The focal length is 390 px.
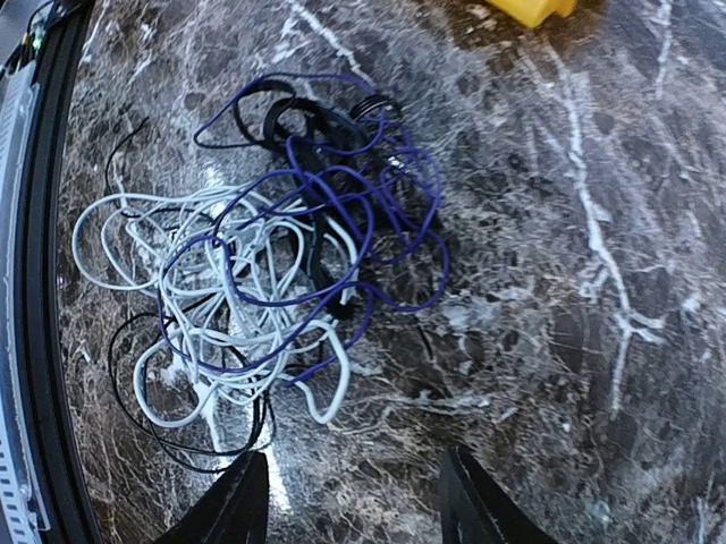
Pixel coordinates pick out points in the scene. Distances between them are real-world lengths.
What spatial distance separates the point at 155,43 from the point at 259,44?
0.338 feet

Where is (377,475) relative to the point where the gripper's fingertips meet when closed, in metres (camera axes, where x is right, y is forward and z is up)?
(0.011, 0.072, -0.043)

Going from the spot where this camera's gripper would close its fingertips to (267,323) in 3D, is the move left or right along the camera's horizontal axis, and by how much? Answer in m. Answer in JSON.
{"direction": "left", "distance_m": 0.043}

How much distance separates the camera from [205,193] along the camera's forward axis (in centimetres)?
21.0

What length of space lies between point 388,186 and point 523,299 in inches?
3.34

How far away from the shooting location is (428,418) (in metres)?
0.168

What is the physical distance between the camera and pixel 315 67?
218 mm

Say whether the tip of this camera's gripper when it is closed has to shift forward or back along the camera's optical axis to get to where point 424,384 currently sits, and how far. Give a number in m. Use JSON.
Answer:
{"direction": "forward", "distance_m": 0.078}

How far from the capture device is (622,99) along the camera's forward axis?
7.26 inches

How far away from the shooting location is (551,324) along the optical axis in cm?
16.8

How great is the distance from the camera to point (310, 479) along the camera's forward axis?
17.0cm

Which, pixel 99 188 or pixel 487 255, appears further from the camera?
pixel 99 188

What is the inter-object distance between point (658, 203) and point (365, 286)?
0.172 meters

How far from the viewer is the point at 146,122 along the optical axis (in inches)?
9.11

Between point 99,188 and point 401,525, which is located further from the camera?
point 99,188

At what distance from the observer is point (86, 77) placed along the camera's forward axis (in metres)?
0.260

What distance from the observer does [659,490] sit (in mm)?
138

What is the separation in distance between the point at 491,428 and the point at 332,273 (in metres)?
0.106

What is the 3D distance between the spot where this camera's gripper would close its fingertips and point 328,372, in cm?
8.7

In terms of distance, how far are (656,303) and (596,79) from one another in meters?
0.139

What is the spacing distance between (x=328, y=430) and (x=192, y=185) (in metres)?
0.156

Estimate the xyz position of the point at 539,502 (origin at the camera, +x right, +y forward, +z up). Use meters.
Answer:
(0.090, 0.150, -0.111)

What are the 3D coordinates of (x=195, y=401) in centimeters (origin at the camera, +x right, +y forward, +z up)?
(-8.3, 18.6, -6.8)

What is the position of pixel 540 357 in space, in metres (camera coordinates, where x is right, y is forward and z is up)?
(0.088, 0.166, -0.040)
